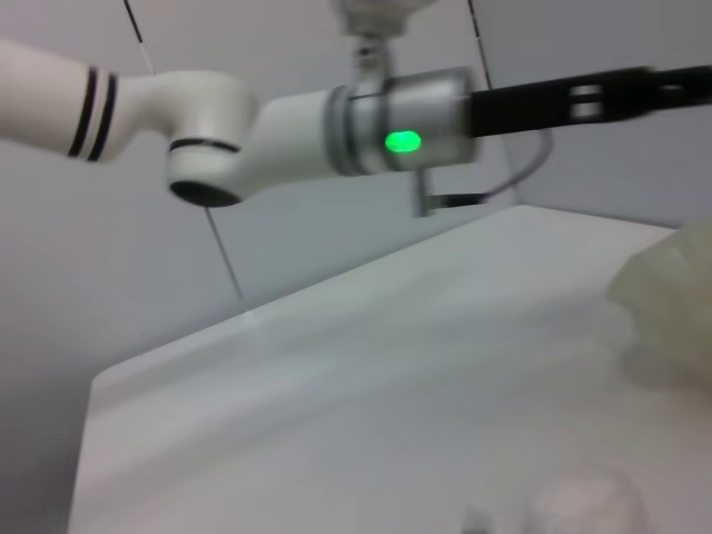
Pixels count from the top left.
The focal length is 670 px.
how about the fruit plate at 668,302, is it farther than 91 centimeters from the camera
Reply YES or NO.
NO
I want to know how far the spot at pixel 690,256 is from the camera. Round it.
It's 49 centimeters away.
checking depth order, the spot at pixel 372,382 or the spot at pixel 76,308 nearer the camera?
The spot at pixel 372,382 is nearer the lens.
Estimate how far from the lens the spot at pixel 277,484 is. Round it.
The depth is 46 centimeters.
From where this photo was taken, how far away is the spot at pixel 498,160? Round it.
Somewhere near 92 centimeters.
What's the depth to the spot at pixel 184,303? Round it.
Estimated at 84 centimeters.
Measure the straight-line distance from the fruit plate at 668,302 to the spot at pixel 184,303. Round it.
Straight line: 57 centimeters.
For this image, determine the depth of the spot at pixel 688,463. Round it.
About 36 centimeters from the camera.
